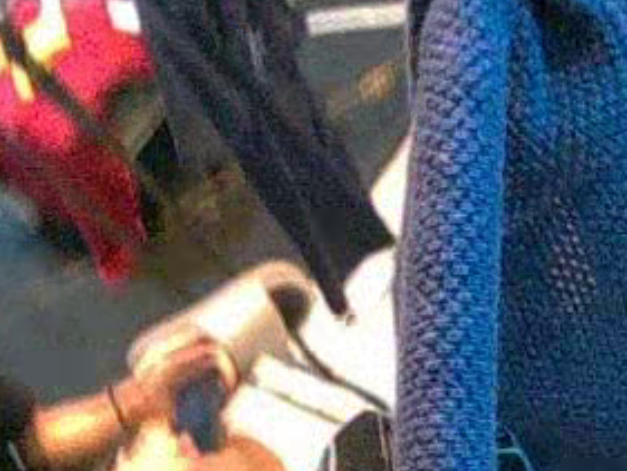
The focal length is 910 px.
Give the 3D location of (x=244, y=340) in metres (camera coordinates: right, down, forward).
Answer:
(-0.089, 0.132, 1.143)

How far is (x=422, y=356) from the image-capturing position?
72 millimetres

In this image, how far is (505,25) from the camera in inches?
3.19

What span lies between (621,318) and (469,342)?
3.6 cm

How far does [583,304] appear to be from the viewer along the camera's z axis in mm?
101

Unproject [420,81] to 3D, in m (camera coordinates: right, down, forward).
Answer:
(0.009, -0.013, 0.078)

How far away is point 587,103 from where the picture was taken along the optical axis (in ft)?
0.297

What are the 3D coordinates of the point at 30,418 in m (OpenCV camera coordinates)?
(-0.367, 0.236, 1.166)

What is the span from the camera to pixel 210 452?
99.6cm

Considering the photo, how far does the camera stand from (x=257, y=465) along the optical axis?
1.023m

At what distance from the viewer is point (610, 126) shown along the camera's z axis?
0.091 metres

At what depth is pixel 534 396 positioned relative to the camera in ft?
0.343

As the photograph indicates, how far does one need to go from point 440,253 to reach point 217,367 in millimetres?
1016

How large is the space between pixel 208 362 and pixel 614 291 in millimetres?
996

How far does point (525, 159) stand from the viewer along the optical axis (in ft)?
0.305
